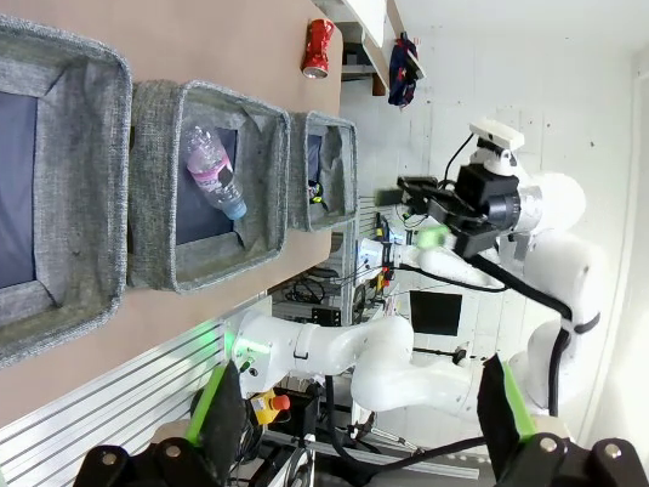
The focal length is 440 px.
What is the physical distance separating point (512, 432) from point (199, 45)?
576 millimetres

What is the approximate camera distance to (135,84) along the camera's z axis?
42.9 cm

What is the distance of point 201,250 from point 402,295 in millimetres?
2543

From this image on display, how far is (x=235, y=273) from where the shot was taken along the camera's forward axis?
0.550 meters

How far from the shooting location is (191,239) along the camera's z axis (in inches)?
22.35

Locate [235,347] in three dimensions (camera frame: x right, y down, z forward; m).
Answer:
(-0.202, 0.236, 0.971)

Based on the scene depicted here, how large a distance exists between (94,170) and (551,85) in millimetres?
4087

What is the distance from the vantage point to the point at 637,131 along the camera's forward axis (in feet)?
10.404

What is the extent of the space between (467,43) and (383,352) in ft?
12.043

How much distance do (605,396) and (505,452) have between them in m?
4.155

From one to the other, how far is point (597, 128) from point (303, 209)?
3741 millimetres

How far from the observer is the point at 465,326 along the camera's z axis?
3657mm

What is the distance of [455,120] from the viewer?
377.3cm

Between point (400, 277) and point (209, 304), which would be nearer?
point (209, 304)

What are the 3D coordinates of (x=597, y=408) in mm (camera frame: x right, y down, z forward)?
(2520, 1510, 3324)

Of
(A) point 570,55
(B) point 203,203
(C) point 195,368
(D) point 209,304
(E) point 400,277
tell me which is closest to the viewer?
(B) point 203,203

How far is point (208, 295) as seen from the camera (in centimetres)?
62.7

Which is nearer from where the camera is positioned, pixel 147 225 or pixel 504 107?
pixel 147 225

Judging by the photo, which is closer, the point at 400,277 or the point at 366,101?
the point at 400,277

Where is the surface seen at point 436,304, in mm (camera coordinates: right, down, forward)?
(745, 403, 2862)

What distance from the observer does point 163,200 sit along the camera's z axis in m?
0.405

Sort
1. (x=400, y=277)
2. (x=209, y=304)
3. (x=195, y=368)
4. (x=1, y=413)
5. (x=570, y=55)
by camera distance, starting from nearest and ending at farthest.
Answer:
(x=1, y=413), (x=209, y=304), (x=195, y=368), (x=400, y=277), (x=570, y=55)

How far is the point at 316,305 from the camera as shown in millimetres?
2171
